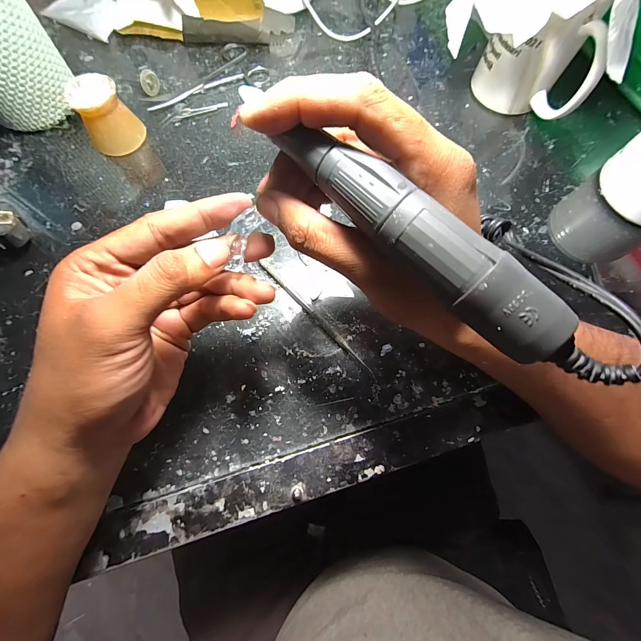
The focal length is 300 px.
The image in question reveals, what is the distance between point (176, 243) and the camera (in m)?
0.159

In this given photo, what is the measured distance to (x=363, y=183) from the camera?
11.7cm

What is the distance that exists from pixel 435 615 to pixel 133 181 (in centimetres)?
46.9

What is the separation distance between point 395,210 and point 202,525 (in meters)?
0.234

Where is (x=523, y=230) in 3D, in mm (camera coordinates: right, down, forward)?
(194, -86, 289)

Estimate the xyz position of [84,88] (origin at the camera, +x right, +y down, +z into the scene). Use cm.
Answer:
(-21.1, -20.8, 27.0)

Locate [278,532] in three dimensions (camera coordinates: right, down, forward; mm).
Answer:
(-54, 277, 394)

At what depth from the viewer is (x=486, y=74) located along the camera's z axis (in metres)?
0.316

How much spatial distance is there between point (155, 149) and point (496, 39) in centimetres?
35.3

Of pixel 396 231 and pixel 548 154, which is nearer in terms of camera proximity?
pixel 396 231

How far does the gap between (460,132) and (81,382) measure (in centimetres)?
39.0

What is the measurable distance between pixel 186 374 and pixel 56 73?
32.1cm

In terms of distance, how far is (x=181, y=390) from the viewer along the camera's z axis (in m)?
0.236

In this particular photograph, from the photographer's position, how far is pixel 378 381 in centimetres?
24.1

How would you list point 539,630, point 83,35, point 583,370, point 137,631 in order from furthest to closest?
point 137,631, point 83,35, point 539,630, point 583,370

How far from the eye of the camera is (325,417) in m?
0.232

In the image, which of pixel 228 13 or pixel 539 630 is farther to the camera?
pixel 228 13

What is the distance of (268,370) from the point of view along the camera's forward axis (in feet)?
0.791

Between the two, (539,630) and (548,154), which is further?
(548,154)

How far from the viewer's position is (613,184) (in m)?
0.287

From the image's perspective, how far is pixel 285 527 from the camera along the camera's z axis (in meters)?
0.399

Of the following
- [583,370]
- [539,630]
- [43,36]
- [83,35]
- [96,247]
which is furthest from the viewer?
[83,35]

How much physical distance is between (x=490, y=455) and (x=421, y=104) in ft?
3.479
